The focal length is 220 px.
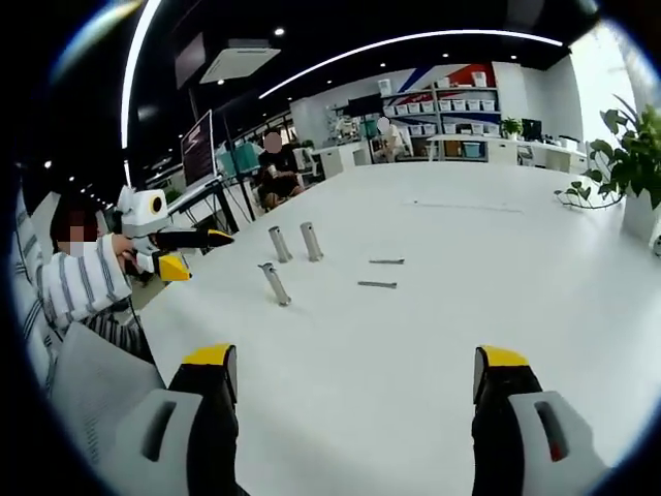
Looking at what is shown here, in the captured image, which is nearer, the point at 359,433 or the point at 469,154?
the point at 359,433

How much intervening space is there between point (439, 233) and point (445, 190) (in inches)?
10.03

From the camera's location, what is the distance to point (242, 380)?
7.35 inches

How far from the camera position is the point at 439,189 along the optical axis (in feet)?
1.838

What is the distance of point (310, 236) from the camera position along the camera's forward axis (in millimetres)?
345

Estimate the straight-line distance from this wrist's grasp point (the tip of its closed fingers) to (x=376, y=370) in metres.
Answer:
0.073

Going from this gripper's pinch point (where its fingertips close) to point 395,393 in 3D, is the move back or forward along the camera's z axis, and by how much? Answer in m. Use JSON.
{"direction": "forward", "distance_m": 0.028}

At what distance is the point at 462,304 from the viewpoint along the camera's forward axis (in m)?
0.216

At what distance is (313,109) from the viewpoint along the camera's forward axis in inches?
202.83

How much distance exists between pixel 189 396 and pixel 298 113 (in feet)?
21.320

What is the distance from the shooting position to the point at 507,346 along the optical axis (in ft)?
0.498

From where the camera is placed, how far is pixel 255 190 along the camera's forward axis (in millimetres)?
2277

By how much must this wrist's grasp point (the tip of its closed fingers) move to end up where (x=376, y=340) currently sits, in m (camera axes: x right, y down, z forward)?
(0.028, 0.026, 0.082)

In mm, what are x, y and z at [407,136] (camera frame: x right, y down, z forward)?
(1364, -2518, 4135)

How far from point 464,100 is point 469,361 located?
5.436m

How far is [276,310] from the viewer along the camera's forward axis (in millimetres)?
278

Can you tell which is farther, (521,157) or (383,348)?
(521,157)

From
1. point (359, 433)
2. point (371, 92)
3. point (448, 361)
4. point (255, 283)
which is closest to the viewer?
point (359, 433)

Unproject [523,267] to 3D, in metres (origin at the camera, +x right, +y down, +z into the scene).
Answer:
(0.250, 0.019, 0.231)

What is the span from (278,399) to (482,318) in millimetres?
220

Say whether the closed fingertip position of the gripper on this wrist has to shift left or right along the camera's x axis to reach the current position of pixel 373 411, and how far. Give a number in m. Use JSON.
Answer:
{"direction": "right", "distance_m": 0.019}

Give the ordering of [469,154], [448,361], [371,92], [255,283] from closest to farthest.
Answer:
[448,361]
[255,283]
[469,154]
[371,92]

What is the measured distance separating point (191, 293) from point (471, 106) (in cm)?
551.4

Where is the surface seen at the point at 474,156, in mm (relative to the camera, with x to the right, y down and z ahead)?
(2851, -2118, 3851)

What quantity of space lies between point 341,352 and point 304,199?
24.50 inches

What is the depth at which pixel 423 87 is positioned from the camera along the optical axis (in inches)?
154.74
